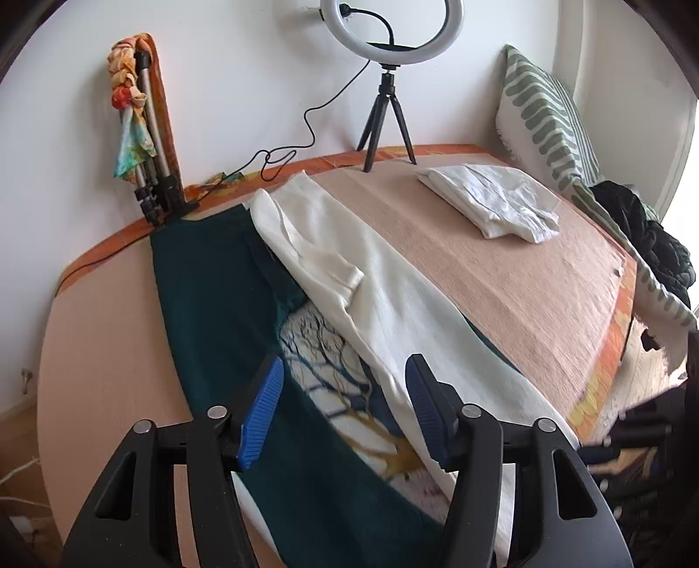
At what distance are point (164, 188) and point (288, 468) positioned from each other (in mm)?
438

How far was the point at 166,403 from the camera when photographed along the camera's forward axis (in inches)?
7.43

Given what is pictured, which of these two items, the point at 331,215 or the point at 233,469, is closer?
the point at 233,469

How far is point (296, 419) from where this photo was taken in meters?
0.184

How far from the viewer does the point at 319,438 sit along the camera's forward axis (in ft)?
0.573

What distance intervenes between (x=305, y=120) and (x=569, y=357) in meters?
0.584

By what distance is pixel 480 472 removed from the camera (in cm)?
5.1

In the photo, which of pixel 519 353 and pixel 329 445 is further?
pixel 519 353

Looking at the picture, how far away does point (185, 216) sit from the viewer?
37.9 cm

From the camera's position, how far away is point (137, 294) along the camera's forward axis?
272mm

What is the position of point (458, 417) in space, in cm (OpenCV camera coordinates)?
(3.7, 4.1, 7.4)

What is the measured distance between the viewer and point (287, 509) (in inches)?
5.37

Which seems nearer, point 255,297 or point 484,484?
point 484,484

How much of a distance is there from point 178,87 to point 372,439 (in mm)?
541

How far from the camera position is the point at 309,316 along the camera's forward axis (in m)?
0.252

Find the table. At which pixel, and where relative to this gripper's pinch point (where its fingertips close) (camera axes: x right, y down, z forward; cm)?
(502,244), offset (23.0, -10.1, 21.1)

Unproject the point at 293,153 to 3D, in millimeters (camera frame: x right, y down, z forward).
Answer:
(-105, -283, 501)
